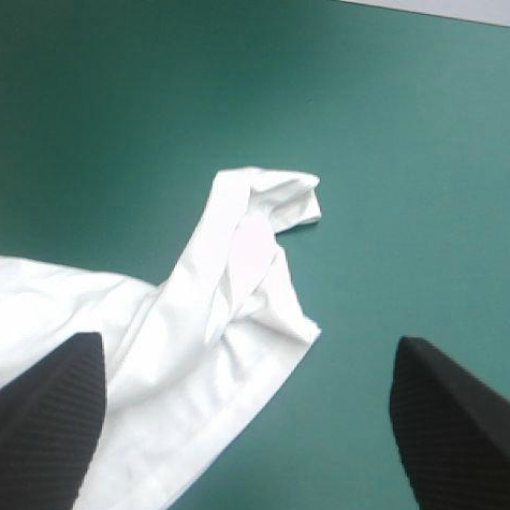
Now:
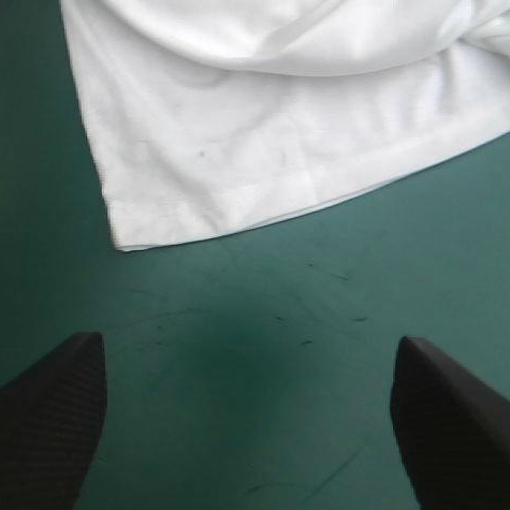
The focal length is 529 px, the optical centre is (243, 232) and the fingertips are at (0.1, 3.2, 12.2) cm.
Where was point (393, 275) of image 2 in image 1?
out of view
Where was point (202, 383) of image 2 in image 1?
out of view
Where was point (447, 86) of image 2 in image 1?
[233, 359]
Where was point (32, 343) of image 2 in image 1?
out of view
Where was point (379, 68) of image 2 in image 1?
[174, 378]
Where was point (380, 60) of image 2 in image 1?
[172, 375]
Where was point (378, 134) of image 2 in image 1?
[196, 419]
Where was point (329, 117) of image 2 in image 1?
[155, 422]
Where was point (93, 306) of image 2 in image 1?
out of view
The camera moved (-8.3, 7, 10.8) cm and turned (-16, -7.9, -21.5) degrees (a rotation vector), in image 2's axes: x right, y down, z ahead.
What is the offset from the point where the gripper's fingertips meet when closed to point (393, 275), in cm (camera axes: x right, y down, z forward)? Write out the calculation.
Match in image 1: out of view, so can't triangulate
Estimated depth ≈ 29.1 cm
Right of the camera = (x − centre x) × depth ÷ focal length = (393 − 243) × 29.1 ÷ 529 = 8.3 cm
Down from the camera = (y − centre y) × depth ÷ focal length = (275 − 232) × 29.1 ÷ 529 = 2.4 cm
From the fingertips = (right, down, depth) − fingertips = (8.3, 2.4, 29.1) − (0.1, 3.2, 12.2) = (8.2, -0.8, 16.9) cm
Between the fingers? no
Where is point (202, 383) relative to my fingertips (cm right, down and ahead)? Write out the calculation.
Match in image 1: out of view, so can't triangulate
Estimated depth ≈ 27.9 cm
Right of the camera = (x − centre x) × depth ÷ focal length = (202 − 243) × 27.9 ÷ 529 = -2.2 cm
Down from the camera = (y − centre y) × depth ÷ focal length = (383 − 232) × 27.9 ÷ 529 = 8.0 cm
From the fingertips = (right, down, depth) − fingertips = (-2.2, 8.0, 27.9) − (0.1, 3.2, 12.2) = (-2.3, 4.8, 15.7) cm
Between the fingers? no
